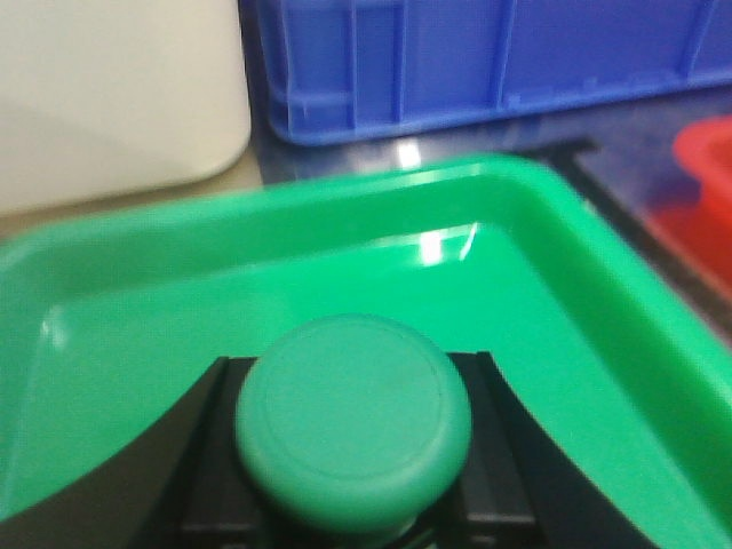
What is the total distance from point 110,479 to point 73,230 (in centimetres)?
20.5

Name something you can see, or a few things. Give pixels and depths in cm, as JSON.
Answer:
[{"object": "green tray", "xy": [549, 286], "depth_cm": 25.0}]

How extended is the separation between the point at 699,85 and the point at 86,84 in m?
0.387

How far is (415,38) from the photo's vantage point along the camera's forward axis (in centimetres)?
32.6

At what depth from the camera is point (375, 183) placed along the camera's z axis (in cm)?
27.2

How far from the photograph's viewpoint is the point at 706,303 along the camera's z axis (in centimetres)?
24.7

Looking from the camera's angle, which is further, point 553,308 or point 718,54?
point 718,54

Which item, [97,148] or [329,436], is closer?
[329,436]

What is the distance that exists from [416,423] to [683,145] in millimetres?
265

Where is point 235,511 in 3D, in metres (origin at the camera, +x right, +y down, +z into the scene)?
(-0.017, 0.037, 0.080)

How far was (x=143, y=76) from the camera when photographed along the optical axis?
0.901 feet

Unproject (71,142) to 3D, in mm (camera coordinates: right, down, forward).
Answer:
(-141, -55, 286)

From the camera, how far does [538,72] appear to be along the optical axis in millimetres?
362

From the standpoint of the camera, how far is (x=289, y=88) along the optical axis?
32.9 cm

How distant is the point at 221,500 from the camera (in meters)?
0.082

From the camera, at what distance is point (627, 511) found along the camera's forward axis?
0.178m

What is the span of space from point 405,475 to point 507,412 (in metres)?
0.028
